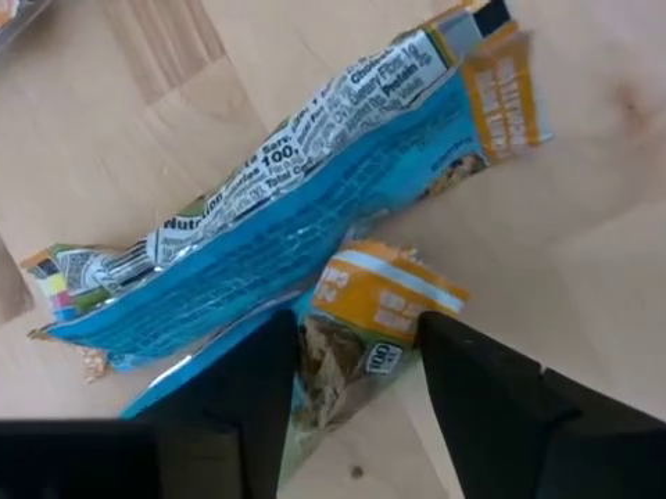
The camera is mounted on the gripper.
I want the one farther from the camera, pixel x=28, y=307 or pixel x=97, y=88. Pixel x=28, y=307
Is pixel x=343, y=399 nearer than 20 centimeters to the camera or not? Yes
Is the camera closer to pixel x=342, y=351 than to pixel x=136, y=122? Yes
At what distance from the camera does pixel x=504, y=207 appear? 10.4 centimeters
